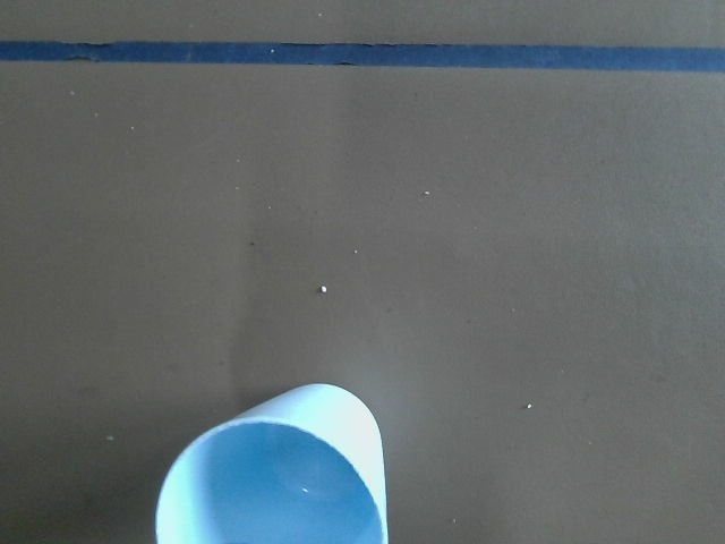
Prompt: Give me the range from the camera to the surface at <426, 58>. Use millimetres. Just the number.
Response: 238

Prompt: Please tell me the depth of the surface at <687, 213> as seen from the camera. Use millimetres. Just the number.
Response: 227

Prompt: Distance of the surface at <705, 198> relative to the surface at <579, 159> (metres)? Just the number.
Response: 0.056

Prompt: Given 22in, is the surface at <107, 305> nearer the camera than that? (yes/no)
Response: Yes.

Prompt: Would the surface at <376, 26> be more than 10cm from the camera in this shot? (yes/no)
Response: Yes.

